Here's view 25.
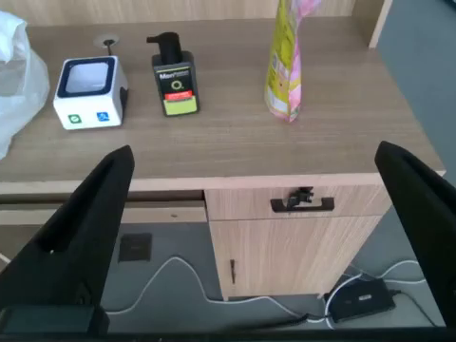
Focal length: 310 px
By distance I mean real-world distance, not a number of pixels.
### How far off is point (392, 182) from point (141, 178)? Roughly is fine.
399 mm

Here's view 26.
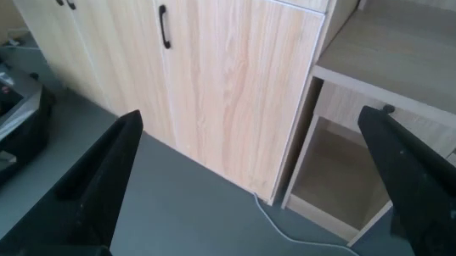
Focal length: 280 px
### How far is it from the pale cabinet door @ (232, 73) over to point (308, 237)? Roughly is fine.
681 mm

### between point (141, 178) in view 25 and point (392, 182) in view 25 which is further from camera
point (141, 178) in view 25

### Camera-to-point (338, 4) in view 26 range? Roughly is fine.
526 mm

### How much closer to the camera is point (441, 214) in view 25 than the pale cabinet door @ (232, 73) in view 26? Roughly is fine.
641 mm

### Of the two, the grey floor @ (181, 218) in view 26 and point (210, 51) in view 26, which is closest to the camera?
point (210, 51) in view 26

